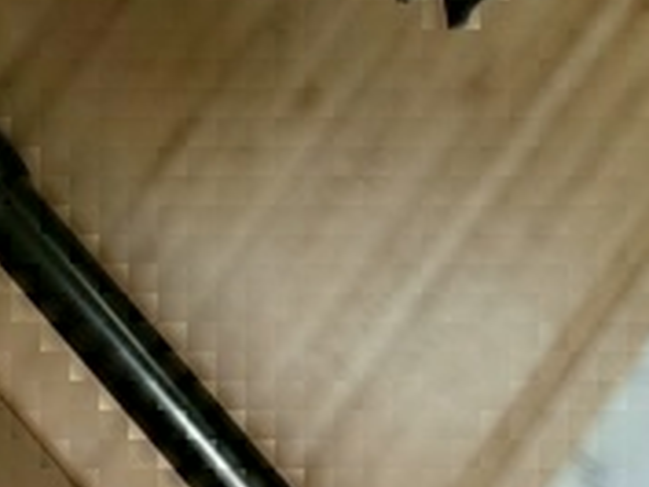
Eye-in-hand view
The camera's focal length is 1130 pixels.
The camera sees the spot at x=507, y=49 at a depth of 39.3 cm.
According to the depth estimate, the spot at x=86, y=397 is 38.4 cm from the camera.
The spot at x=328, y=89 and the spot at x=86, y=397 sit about 13.4 cm from each other.
